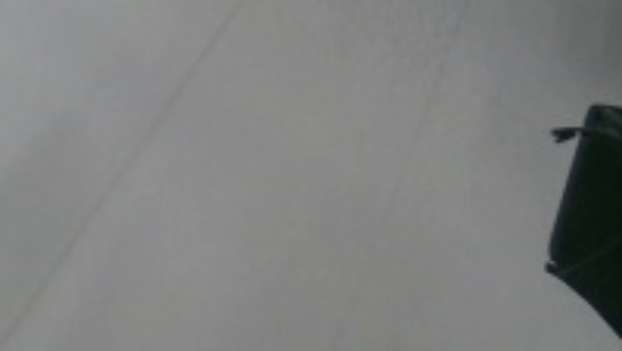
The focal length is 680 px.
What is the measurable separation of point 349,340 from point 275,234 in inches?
1.72

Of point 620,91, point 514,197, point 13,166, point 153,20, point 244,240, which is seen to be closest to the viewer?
point 13,166

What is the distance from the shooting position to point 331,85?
11.40 inches

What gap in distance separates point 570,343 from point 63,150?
19.9cm

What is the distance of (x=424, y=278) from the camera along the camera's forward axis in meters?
0.26

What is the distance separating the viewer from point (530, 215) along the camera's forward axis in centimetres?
29.8

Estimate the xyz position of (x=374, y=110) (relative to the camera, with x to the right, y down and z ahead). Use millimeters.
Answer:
(25, -27, 293)

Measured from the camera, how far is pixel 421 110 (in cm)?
30.4

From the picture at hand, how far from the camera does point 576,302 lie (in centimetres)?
28.3

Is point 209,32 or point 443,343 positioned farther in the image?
point 209,32

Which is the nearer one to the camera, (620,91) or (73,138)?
(73,138)

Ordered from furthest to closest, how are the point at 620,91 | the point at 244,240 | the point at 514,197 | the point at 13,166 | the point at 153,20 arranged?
the point at 620,91
the point at 514,197
the point at 153,20
the point at 244,240
the point at 13,166

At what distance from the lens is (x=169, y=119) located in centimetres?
24.7

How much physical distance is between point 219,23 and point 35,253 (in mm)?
129

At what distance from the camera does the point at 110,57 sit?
0.25 meters

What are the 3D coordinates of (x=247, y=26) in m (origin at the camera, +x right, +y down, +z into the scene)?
(-0.028, -0.063, 0.287)

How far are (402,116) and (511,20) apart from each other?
104 mm

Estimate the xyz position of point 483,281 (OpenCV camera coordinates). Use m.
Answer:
(0.063, 0.040, 0.270)

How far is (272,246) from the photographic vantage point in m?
0.24

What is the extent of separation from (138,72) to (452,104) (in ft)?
0.46

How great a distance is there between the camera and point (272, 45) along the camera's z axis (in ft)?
0.94

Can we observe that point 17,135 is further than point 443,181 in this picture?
No

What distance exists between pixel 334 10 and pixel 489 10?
3.55 inches
